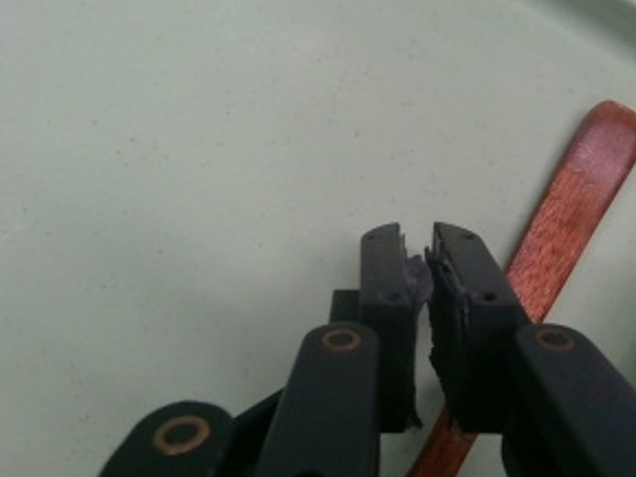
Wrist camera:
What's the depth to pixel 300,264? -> Depth: 124 millimeters.
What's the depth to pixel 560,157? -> Depth: 119 millimeters.
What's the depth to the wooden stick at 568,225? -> Depth: 111 millimeters.
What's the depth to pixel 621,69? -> Depth: 120 millimeters.
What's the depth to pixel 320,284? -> Depth: 122 millimeters.
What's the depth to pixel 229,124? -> Depth: 133 millimeters.
